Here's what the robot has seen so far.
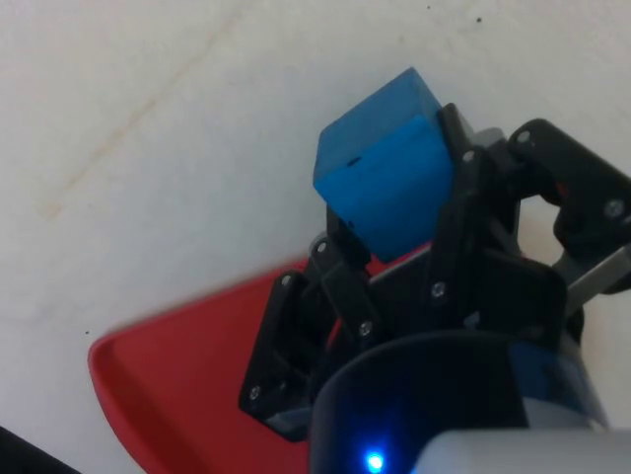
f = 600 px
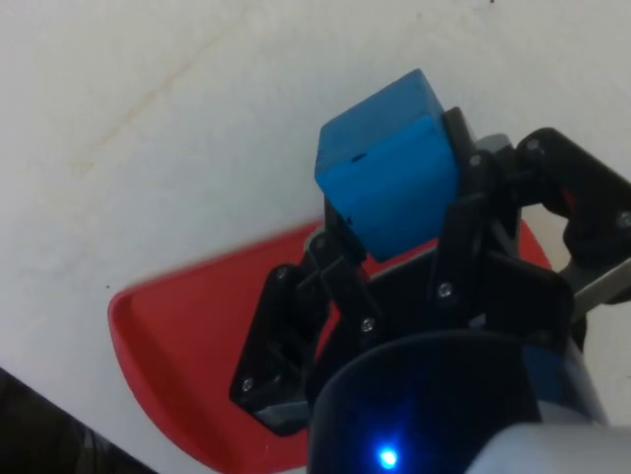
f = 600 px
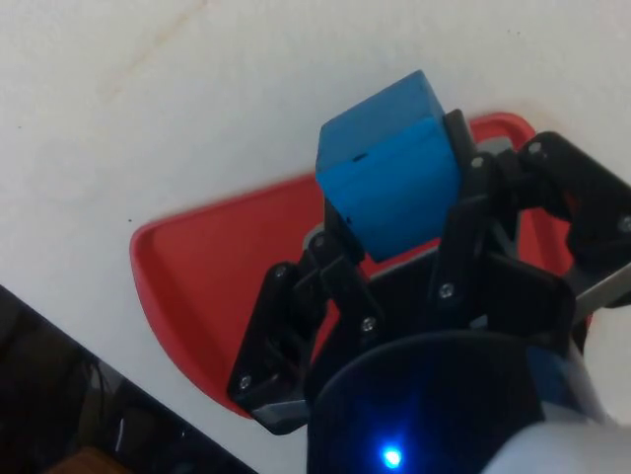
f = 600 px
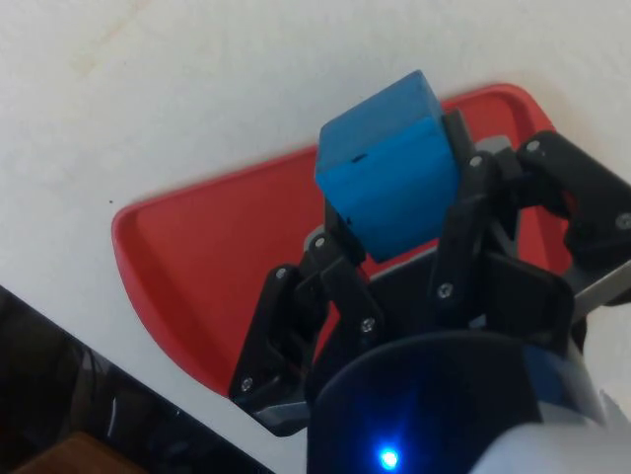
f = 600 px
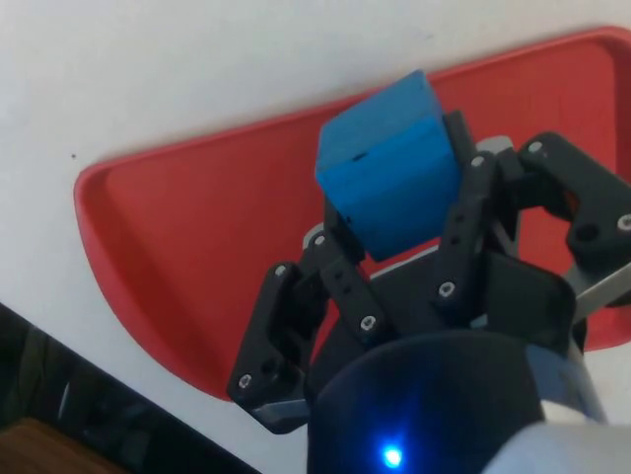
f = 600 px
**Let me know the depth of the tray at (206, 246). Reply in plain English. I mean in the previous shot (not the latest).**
52.7 cm, roughly.

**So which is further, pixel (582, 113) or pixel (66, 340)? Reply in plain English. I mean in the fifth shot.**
Probably pixel (66, 340).

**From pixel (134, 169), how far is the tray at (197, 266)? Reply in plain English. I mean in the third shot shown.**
Around 10.6 cm, point to point.

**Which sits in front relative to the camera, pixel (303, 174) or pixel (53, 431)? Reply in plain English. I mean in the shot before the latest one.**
Pixel (303, 174) sits closer.

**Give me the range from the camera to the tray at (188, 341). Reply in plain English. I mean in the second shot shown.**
About 56.6 cm.

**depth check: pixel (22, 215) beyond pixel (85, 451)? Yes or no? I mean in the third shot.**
no

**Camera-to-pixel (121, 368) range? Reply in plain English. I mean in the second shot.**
55.9 cm or so.

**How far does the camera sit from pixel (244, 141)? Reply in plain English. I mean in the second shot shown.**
46.0 cm, roughly.

